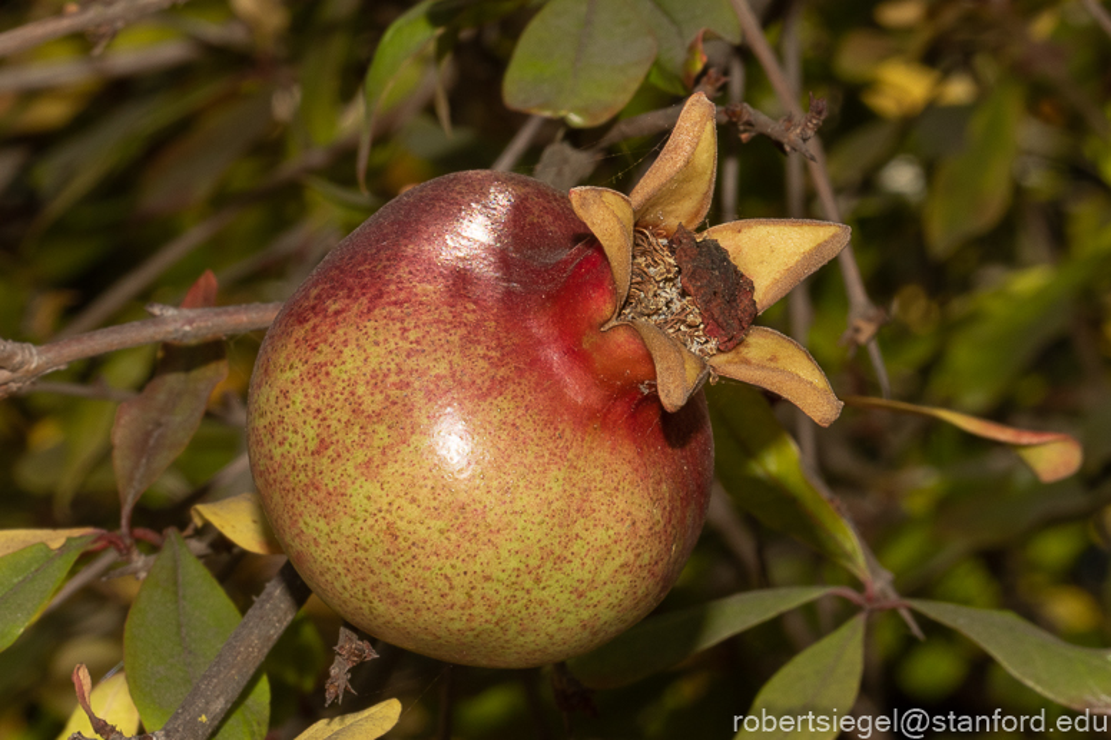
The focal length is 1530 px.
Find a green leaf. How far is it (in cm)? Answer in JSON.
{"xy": [685, 634], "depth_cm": 29.3}
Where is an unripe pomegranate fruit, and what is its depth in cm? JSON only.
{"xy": [514, 405], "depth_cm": 21.6}
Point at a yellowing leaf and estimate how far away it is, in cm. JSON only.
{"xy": [1025, 442], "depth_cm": 28.1}
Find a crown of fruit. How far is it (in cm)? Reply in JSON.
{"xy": [707, 274], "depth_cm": 22.5}
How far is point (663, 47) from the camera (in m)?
0.285
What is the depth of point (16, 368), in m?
0.251
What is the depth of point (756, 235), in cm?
23.3
